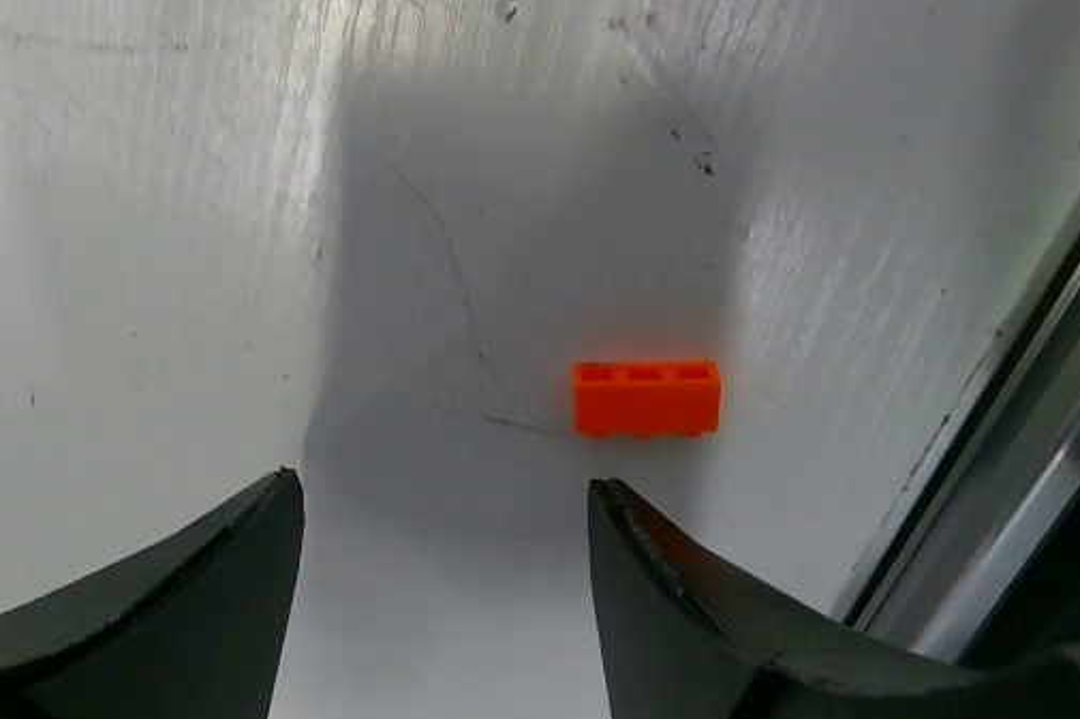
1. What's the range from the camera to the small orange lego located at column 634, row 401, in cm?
Looks like 14.0 centimeters.
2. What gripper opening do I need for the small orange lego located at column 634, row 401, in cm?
Maybe 1.3 centimeters.
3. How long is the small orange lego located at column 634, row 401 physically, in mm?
It's about 24 millimeters long.
